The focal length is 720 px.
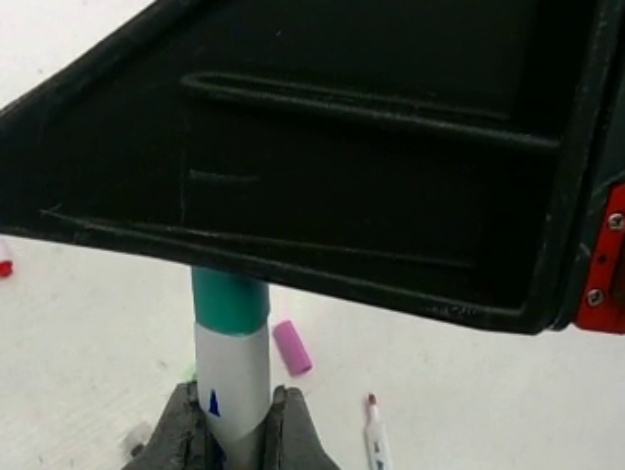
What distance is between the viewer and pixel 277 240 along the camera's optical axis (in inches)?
3.95

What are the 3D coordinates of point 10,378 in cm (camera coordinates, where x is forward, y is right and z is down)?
(33.5, -14.4, 6.8)

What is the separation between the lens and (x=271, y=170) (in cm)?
9.8

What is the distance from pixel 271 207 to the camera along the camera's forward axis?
0.099 metres

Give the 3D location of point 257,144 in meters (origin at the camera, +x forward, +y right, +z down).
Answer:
(0.097, -0.007, -0.012)

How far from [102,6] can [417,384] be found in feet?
1.086

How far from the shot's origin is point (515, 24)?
0.093 metres

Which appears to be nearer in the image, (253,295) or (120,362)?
(253,295)

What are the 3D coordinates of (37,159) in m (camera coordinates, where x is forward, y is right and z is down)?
(0.097, -0.037, -0.010)

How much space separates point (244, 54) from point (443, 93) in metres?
0.026

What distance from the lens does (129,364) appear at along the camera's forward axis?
36.7 cm

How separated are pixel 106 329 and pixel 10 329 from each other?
0.047 meters

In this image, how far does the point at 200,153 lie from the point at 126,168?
0.034 ft

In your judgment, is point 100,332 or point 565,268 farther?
point 100,332

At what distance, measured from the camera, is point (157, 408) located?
1.183ft

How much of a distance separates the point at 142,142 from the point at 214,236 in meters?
0.016

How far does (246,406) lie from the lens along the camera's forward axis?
0.388 feet

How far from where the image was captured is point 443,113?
94mm

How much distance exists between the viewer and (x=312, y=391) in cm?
40.8

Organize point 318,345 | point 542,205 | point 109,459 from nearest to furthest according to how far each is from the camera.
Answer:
point 542,205
point 109,459
point 318,345

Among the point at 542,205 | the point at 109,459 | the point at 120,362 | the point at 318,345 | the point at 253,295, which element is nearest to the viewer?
the point at 542,205

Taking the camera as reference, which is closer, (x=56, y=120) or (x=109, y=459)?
(x=56, y=120)
